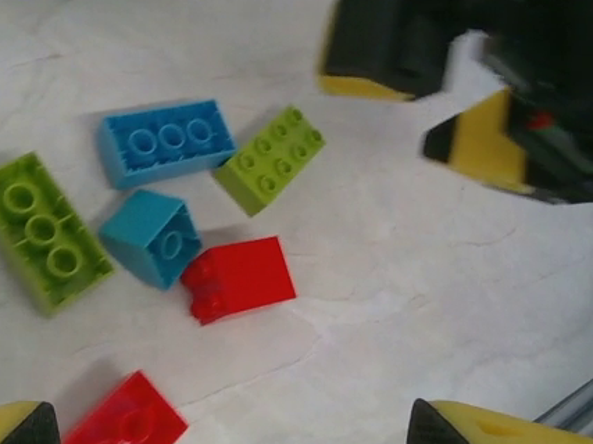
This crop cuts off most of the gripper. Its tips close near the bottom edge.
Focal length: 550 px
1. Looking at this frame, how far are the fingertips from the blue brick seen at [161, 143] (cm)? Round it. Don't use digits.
nineteen centimetres
